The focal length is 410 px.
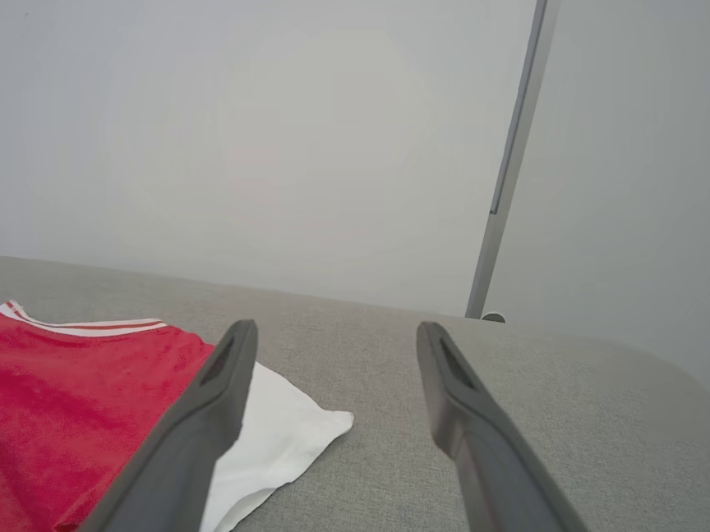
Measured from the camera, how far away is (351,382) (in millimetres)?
339

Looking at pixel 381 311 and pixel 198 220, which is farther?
pixel 198 220

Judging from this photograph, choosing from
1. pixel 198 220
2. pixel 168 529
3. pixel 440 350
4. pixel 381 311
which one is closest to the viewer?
pixel 168 529

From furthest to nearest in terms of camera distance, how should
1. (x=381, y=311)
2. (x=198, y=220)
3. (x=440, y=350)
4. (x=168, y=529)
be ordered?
(x=198, y=220)
(x=381, y=311)
(x=440, y=350)
(x=168, y=529)

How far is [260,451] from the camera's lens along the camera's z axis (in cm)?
25.7

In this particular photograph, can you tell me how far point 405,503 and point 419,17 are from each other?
1.778 ft

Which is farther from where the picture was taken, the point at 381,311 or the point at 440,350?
the point at 381,311

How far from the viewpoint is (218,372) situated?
88 millimetres

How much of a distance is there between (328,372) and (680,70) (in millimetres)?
593

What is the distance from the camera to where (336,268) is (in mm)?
676

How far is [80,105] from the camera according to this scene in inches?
23.09

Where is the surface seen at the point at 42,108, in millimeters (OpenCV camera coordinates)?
(-490, -247, 591)

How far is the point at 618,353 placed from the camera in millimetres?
457

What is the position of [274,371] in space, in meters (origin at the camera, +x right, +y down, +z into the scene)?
(-0.068, 0.089, 0.339)

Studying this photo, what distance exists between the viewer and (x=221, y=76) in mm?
561

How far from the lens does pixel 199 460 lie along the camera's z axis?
0.072 meters

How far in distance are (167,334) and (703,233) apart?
738 mm

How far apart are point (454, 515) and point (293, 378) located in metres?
0.154

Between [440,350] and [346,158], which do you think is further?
[346,158]

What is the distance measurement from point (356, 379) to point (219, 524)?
0.505ft

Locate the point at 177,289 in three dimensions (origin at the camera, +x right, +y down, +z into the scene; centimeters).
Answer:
(-21.0, 2.8, 46.9)

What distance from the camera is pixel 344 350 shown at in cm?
37.9

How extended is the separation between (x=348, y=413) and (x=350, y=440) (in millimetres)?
18
